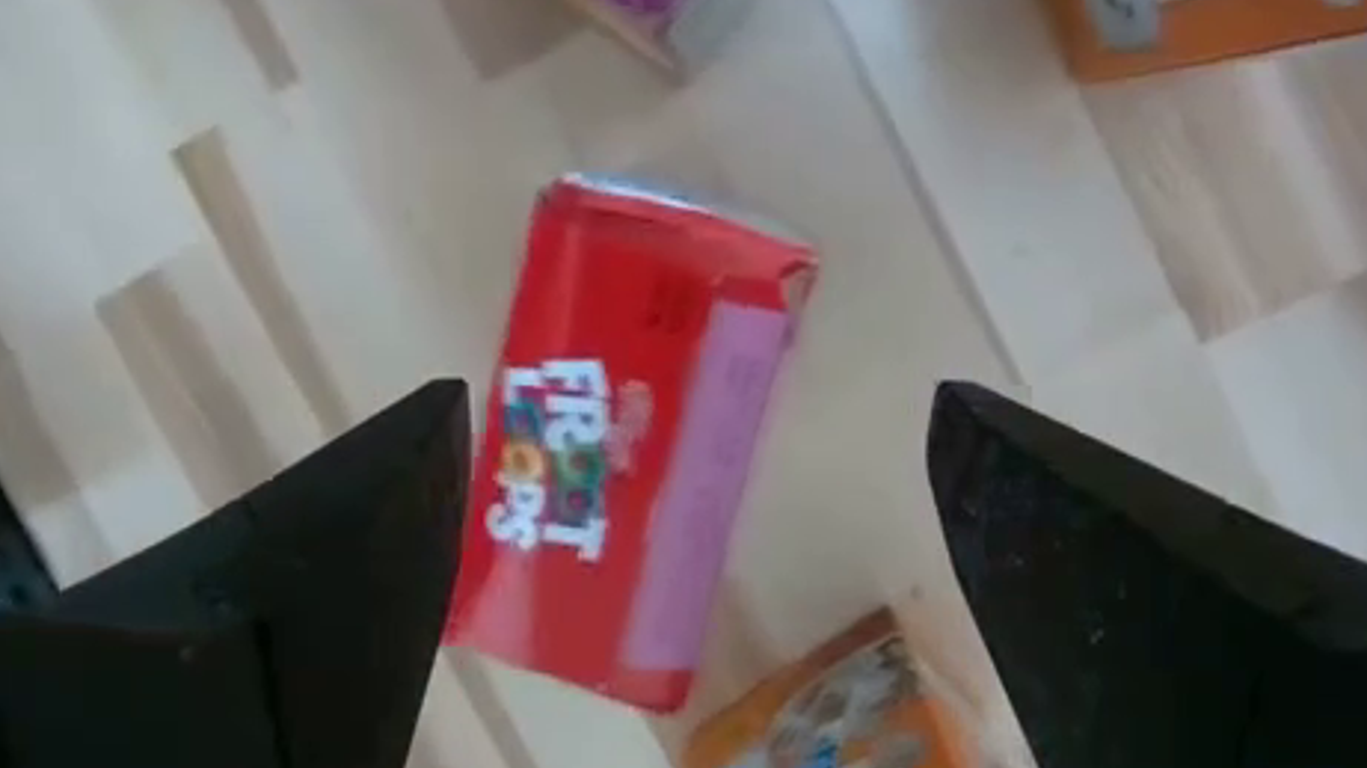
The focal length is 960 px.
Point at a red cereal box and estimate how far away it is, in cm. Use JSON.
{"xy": [668, 283], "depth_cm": 12.8}
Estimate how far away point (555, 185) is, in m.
0.13
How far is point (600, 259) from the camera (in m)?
0.13
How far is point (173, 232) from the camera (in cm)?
26.7
